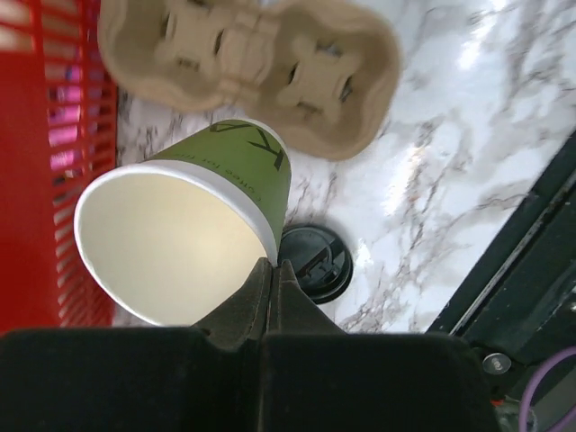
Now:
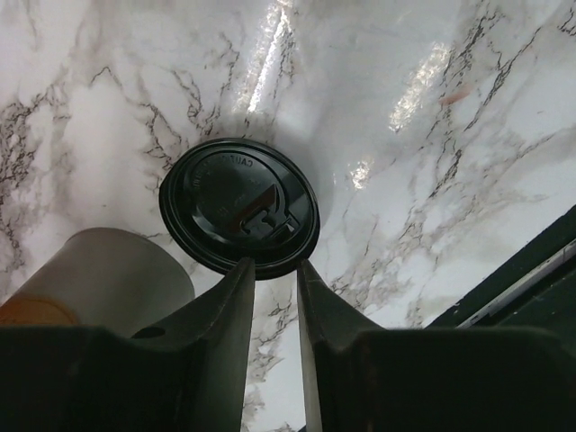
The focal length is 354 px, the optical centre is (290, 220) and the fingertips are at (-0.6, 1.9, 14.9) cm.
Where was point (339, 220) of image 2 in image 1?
[362, 266]
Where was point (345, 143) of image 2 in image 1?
[362, 223]
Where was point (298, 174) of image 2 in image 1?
[339, 240]
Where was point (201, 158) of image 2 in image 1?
[286, 235]
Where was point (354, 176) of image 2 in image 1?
[369, 240]
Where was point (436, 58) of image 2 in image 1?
[403, 181]
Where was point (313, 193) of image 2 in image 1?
[348, 251]
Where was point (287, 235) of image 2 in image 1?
[333, 277]
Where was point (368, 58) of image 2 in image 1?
[371, 182]
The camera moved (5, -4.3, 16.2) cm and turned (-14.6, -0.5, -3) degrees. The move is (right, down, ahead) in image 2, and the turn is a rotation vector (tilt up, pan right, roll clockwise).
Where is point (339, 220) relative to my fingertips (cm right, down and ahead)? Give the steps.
Same point in image 1: (362, 266)
Lens distortion: small
Corrected for the turn = (362, 266) rotated by (14.6, 0.5, 3) degrees = (365, 179)
Disparity in y = 179 − 220 = -41 px
Pixels from centre = 179 − 220 = -41 px
Depth = (focal length × move down − pixels from centre × move ahead) ÷ disparity = (354 × (-4.3) − (-41) × 16.2) ÷ (-41) = (-1522.2 − (-664.2)) ÷ (-41) = -858 ÷ (-41) = 20.9 cm
Right of the camera = (x − centre x) × depth ÷ focal length = (339 − 290) × 20.9 ÷ 354 = 2.9 cm
Down from the camera = (y − centre y) × depth ÷ focal length = (220 − 220) × 20.9 ÷ 354 = 0.0 cm
Offset = (right, down, depth) − fingertips = (2.9, 0.0, 20.9) − (-0.6, 1.9, 14.9) = (3.5, -1.9, 6.0) cm
Would closing now pinch that exact spot? no
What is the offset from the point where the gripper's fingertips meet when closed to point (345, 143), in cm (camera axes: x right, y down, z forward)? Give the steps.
Same point in image 1: (362, 223)
Lens distortion: small
Corrected for the turn = (362, 223) rotated by (14.6, 0.5, 3) degrees = (370, 135)
Disparity in x = 370 − 345 = 25 px
Pixels from centre = 370 − 290 = 80 px
Depth = (focal length × move right − pixels from centre × move ahead) ÷ disparity = (354 × 5 − 80 × 16.2) ÷ 25 = (1770 − 1296) ÷ 25 = 474 ÷ 25 = 19.0 cm
Right of the camera = (x − centre x) × depth ÷ focal length = (345 − 290) × 19.0 ÷ 354 = 3.0 cm
Down from the camera = (y − centre y) × depth ÷ focal length = (143 − 220) × 19.0 ÷ 354 = -4.1 cm
Offset = (right, down, depth) − fingertips = (3.0, -4.1, 19.0) − (-0.6, 1.9, 14.9) = (3.6, -6.0, 4.1) cm
Would closing now pinch that exact spot? no
